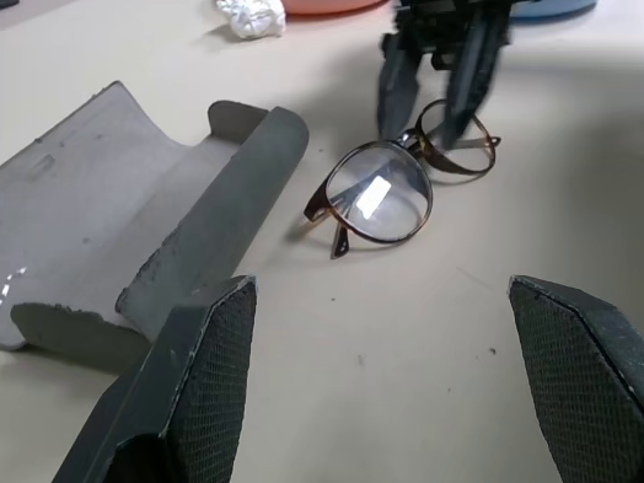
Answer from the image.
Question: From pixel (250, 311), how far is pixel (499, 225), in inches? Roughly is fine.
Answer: They're about 6 in apart.

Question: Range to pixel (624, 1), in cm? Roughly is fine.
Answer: Somewhere near 45 cm.

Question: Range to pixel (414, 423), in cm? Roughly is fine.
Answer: Its depth is about 15 cm.

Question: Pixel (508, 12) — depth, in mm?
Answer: The depth is 246 mm.

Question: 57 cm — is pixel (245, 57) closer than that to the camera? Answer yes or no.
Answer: yes

